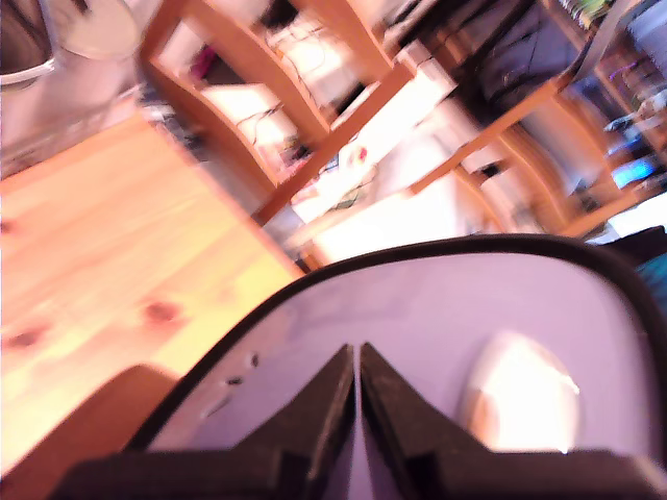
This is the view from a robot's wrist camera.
- the spot at pixel (x=420, y=469) depth estimate: 63mm
- estimated depth of the spot at pixel (x=229, y=319): 470mm
- Euclidean distance the spot at pixel (x=229, y=319) to the spot at pixel (x=42, y=172): 215mm
- the spot at pixel (x=97, y=452) camera range: 352mm
